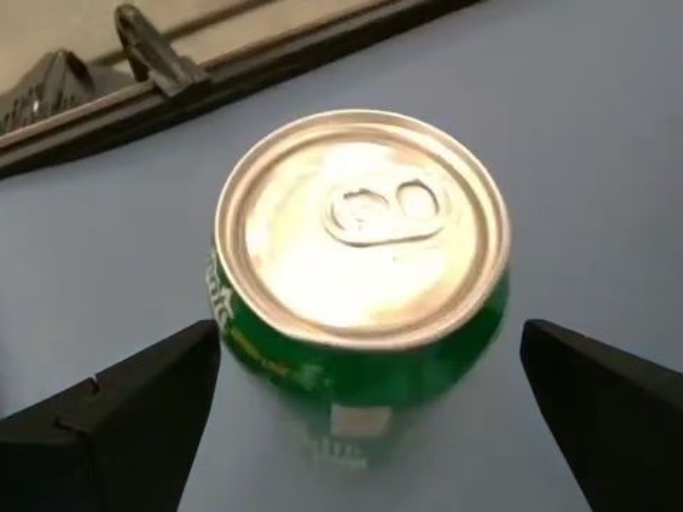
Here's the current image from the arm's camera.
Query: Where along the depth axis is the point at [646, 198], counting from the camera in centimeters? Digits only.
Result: 24.9
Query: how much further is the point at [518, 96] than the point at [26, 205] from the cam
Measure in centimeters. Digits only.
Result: 4.9
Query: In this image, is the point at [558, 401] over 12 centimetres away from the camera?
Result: No
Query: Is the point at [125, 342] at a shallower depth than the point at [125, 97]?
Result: Yes
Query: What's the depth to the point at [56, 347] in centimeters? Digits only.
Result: 21.1
